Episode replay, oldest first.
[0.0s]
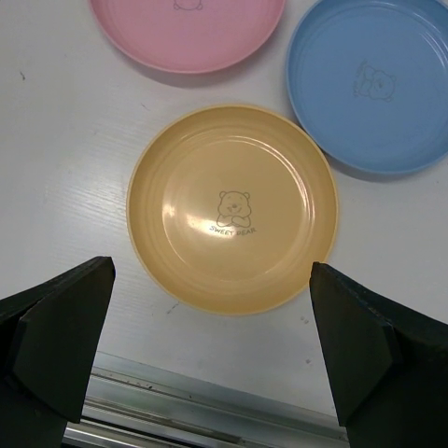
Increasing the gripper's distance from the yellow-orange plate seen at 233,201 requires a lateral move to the left.
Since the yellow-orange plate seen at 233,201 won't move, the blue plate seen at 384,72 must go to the left in the image to meet it.
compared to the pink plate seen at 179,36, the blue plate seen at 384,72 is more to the right in this shot.
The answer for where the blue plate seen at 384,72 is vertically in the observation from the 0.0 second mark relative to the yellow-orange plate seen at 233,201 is up.
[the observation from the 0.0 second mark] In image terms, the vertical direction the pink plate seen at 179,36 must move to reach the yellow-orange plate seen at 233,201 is down.
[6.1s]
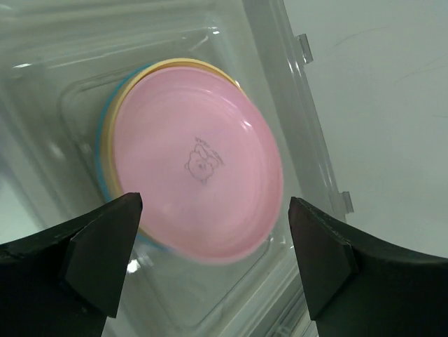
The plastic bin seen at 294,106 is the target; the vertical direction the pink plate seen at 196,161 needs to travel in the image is up.
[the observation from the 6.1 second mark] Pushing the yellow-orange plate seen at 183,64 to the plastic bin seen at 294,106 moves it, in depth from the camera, farther
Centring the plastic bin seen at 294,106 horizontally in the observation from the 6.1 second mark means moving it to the left.
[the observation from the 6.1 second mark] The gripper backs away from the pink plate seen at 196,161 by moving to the right.
